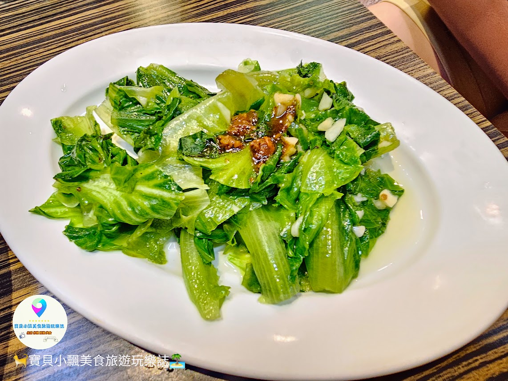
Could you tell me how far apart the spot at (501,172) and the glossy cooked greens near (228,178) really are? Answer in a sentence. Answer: Measured in 3D, the distance from the spot at (501,172) to the glossy cooked greens near (228,178) is 16.0 centimeters.
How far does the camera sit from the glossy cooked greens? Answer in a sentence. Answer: The distance from the camera to the glossy cooked greens is 23.3 centimeters.
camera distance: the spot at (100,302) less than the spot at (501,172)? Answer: Yes.
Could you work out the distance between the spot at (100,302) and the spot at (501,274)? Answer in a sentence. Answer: Between the spot at (100,302) and the spot at (501,274), the distance is 20.0 centimeters.
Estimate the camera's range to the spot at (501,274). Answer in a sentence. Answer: The spot at (501,274) lies at roughly 22.1 centimeters from the camera.
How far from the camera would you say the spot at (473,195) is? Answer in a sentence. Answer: From the look of it, the spot at (473,195) is 25.0 centimeters from the camera.
